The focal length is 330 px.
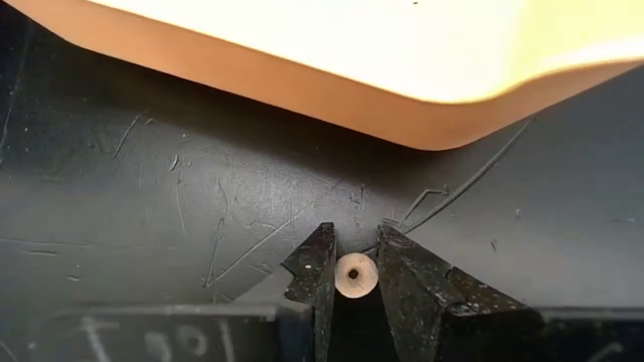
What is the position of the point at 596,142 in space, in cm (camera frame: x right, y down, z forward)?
(10.0, -1.5, 12.0)

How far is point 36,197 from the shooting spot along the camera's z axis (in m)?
0.119

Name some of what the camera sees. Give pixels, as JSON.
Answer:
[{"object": "yellow tray", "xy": [301, 60]}]

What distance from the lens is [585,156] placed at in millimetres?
119

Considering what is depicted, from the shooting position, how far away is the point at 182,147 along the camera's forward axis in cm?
12.2

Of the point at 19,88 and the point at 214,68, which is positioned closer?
the point at 214,68

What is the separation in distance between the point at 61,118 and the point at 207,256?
82mm

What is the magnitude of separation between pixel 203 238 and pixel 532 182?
12.0 centimetres

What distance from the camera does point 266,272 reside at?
111 millimetres

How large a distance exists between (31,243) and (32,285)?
0.014 m

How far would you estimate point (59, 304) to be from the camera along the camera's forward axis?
0.110m

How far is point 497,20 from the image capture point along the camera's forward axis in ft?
0.408

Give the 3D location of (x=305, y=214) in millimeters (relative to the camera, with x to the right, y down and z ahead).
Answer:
(-8, 12, 116)

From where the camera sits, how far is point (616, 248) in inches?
4.39

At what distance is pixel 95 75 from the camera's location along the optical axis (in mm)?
130

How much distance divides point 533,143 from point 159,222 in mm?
140
